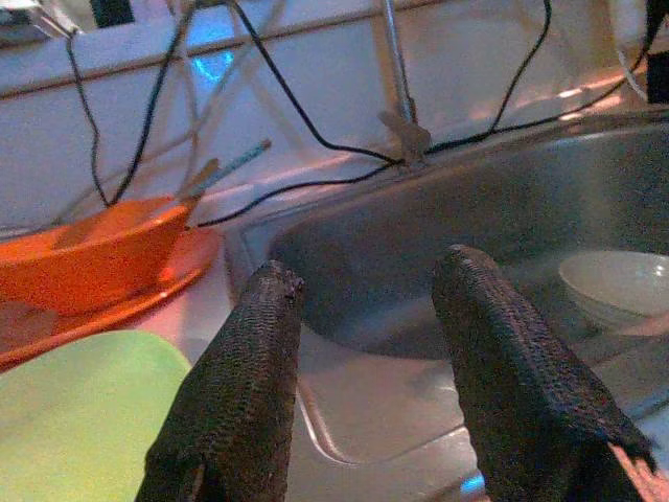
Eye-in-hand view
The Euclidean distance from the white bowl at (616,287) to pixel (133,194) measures 0.56 m.
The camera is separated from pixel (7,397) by 0.22 m.
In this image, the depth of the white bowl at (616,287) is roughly 0.47 m.
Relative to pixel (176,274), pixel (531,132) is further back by 0.24 m.
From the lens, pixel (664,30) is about 0.50 m away.
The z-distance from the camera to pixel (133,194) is 0.50 m.
